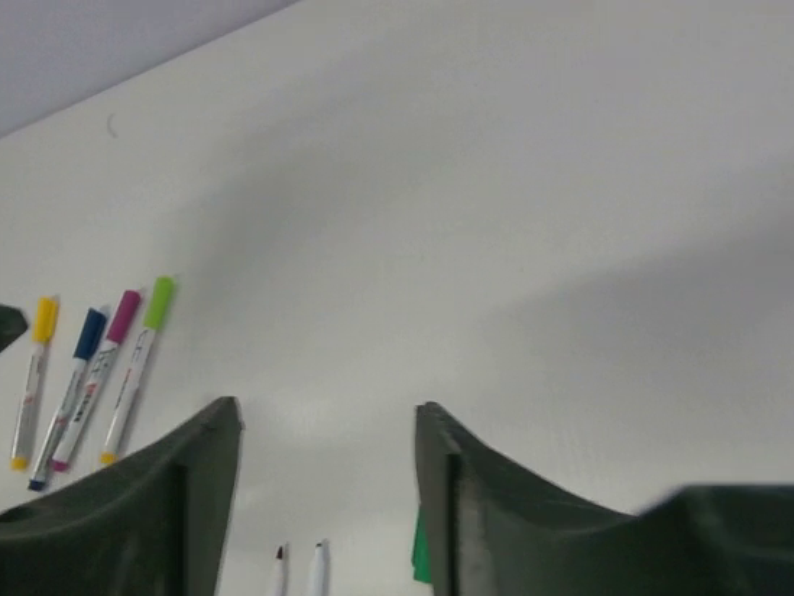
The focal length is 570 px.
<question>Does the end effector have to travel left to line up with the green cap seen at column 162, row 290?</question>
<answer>Yes</answer>
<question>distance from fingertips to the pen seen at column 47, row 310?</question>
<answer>About 40.4 centimeters.</answer>
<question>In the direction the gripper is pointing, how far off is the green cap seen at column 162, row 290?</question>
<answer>Still 21.7 centimeters.</answer>
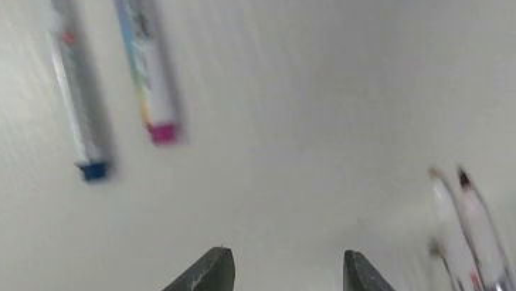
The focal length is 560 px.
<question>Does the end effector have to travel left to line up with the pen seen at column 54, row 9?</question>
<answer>Yes</answer>
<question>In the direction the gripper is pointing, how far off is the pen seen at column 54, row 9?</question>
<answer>Still 8.9 centimeters.</answer>
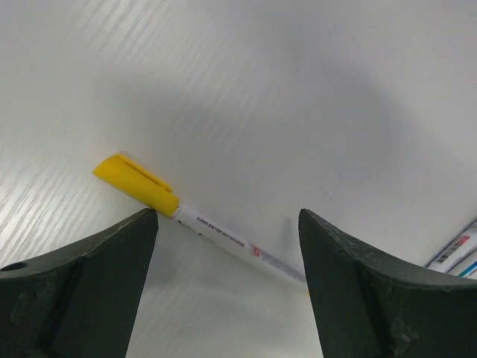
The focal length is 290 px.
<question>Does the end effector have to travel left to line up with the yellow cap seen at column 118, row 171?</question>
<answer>Yes</answer>
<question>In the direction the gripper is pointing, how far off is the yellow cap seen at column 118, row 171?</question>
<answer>Still 1.0 centimeters.</answer>
